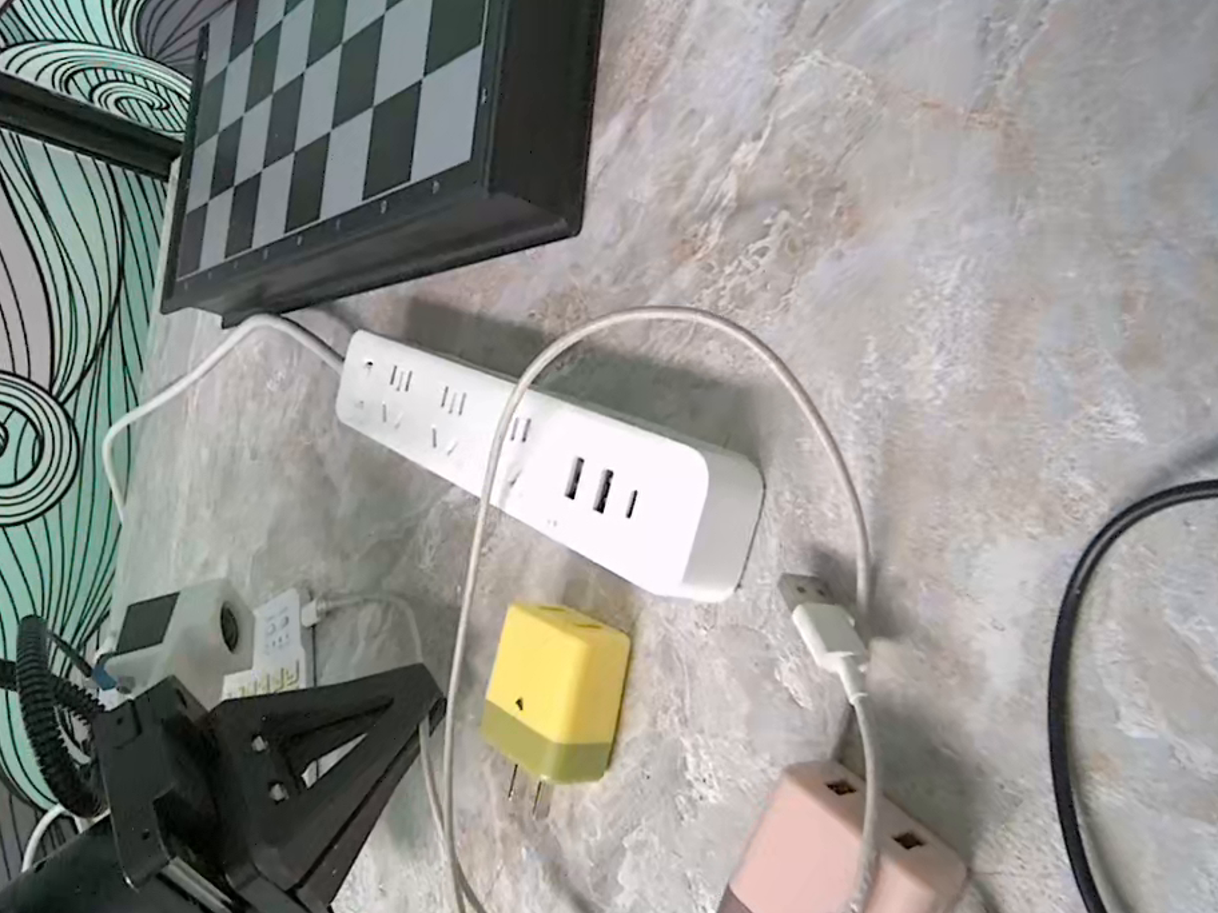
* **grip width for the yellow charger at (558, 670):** 4.3cm
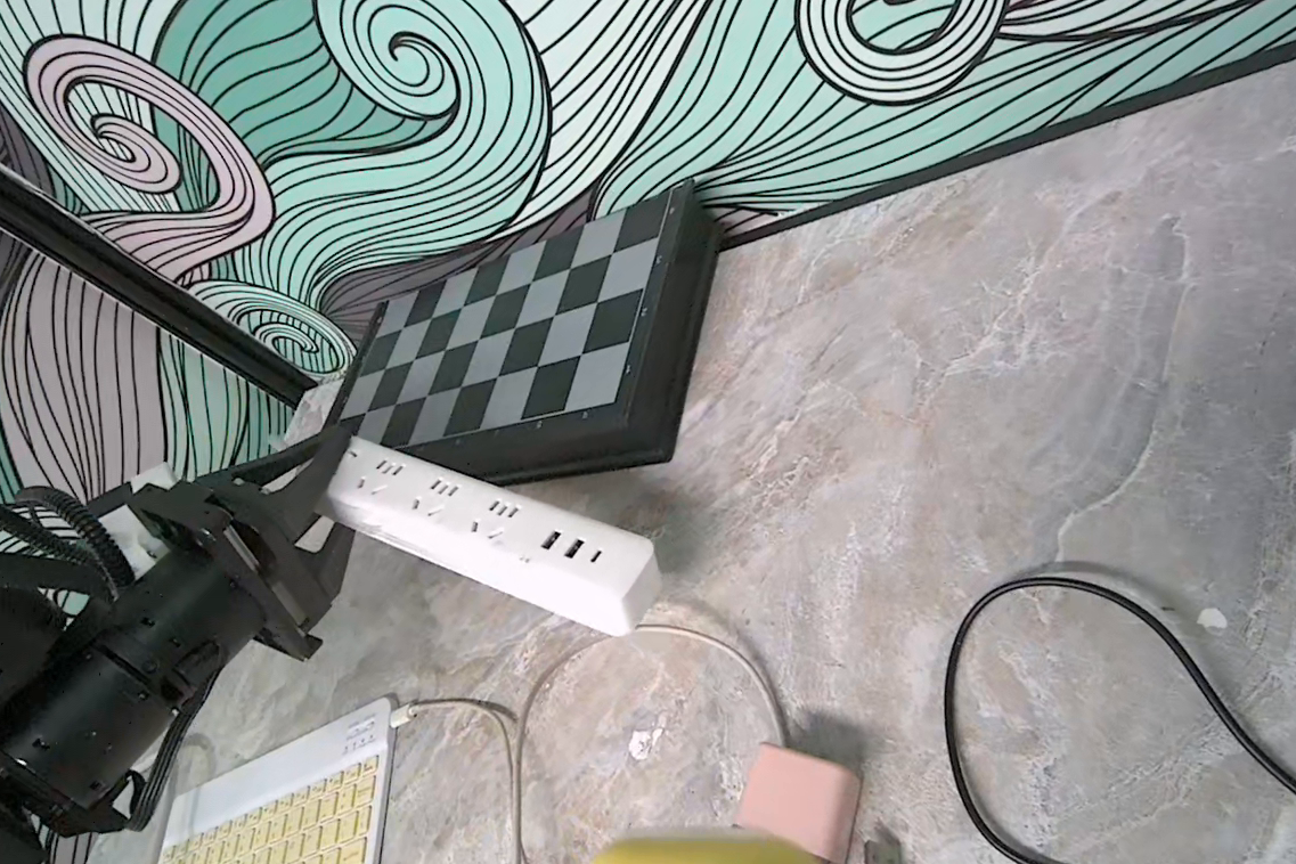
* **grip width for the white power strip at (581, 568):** 4.4cm
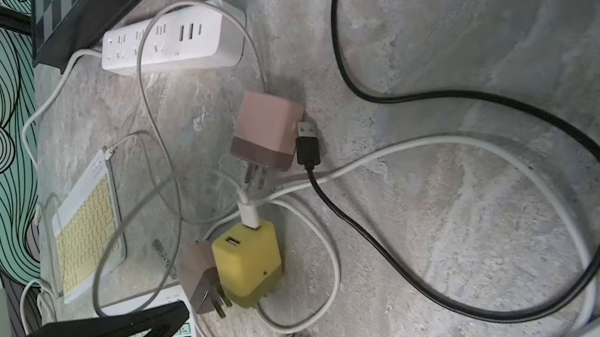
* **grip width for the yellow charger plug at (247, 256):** 4.5cm
